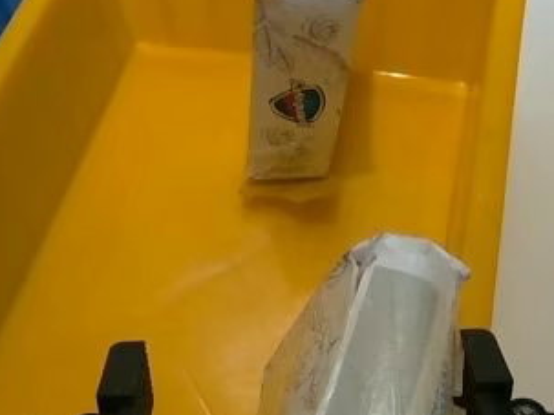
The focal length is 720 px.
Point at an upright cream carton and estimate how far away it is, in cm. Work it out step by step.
Pixel: (302, 63)
Opposite edges: (255, 13), (357, 16)
Size in pixels = √((357 - 255)² + (16 - 13)²) = 102 px
Physical size ≈ 3.1 cm
Distance = focal length · physical size / size in pixels = 720 · 3.1 / 102 = 21.9 cm
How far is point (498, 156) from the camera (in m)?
0.215
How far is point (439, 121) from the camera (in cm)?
30.8
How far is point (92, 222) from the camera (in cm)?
29.4
